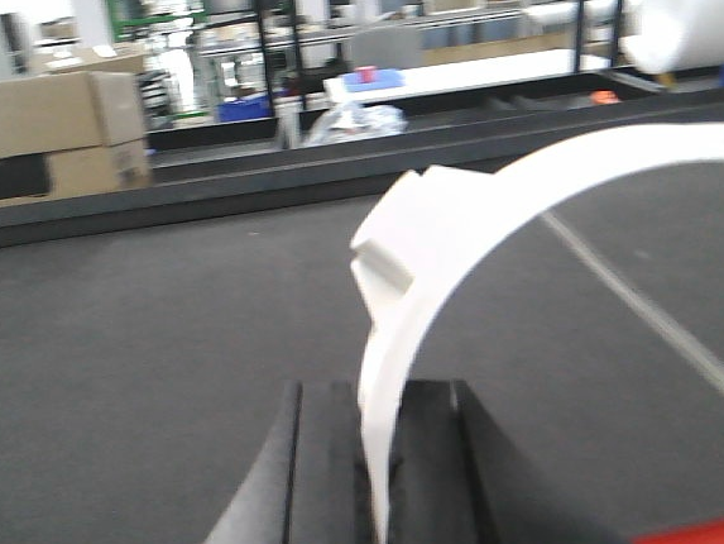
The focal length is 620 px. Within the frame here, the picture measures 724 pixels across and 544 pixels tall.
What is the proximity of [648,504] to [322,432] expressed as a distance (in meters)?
0.504

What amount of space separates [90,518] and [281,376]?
23.4 centimetres

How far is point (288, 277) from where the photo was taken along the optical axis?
37.03 inches

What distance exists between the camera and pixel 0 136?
45.63 inches

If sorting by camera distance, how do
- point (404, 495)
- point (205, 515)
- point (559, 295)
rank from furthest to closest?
point (559, 295)
point (205, 515)
point (404, 495)

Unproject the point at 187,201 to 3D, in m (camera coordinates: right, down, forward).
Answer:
(-0.329, -0.132, 1.189)

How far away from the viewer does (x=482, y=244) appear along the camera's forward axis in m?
0.095

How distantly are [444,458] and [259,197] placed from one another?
3.625 feet

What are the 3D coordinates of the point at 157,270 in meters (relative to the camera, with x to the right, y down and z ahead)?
(-0.331, -0.003, 1.022)

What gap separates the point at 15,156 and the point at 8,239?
6.25 inches

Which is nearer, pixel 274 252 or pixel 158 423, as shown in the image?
pixel 158 423

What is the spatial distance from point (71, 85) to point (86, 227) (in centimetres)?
25.9

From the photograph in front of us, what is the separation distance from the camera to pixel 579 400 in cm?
62.8

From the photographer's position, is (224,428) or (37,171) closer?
(224,428)

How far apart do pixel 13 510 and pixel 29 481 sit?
3.6cm

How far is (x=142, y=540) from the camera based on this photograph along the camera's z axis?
53.4cm

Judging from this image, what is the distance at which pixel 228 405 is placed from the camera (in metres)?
0.684

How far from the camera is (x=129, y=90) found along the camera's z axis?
1.291 meters

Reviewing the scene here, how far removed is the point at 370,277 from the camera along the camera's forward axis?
0.128m

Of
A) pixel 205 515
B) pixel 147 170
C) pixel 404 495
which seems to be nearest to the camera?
pixel 404 495

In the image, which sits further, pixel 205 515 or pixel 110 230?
pixel 110 230

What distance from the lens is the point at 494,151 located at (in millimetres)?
1322

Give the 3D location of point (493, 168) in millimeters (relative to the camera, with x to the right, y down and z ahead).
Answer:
(264, -208, 1261)
